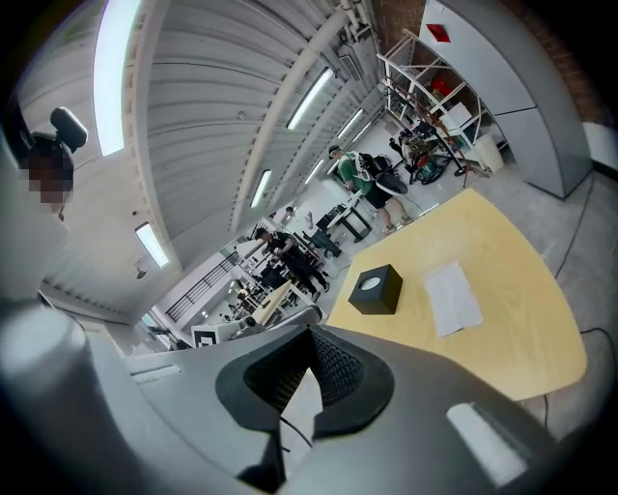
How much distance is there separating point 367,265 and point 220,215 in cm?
362.4

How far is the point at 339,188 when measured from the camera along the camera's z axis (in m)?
4.740

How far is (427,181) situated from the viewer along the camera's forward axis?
226.4cm

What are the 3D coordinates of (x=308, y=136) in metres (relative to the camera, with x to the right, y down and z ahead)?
(-0.023, -3.122, 3.454)

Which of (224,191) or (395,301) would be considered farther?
(224,191)

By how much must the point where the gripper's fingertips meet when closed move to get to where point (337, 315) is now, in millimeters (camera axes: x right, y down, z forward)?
(112, 191, 407)

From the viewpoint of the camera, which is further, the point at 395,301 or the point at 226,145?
the point at 226,145

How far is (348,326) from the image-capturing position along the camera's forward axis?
426mm

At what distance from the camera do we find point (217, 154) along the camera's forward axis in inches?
71.29

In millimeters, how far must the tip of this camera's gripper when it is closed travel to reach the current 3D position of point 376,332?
324

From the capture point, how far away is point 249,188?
3147 mm

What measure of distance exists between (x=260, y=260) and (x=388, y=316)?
4028 mm

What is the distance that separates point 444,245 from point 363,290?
0.267 meters

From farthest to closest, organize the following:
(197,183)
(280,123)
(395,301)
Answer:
(280,123), (197,183), (395,301)

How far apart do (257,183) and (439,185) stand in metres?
3.781

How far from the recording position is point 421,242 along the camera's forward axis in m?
0.418

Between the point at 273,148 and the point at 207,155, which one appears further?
the point at 273,148

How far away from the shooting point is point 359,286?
0.413m

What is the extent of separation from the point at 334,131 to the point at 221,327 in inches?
238.68

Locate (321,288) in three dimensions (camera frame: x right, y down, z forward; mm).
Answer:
(243, 802, 2978)

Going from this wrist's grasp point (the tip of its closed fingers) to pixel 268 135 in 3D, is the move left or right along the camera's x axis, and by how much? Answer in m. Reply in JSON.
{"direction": "left", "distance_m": 0.702}

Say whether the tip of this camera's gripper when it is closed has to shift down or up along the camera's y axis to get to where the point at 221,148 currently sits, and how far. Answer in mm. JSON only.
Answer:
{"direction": "up", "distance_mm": 1607}

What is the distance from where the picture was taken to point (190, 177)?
5.585 feet

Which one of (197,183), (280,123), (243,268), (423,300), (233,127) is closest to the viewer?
(423,300)

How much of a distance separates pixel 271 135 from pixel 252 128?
1.265 ft

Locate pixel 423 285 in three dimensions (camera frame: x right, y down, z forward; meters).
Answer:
(0.283, 0.089, 0.305)

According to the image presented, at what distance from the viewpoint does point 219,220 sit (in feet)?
10.935
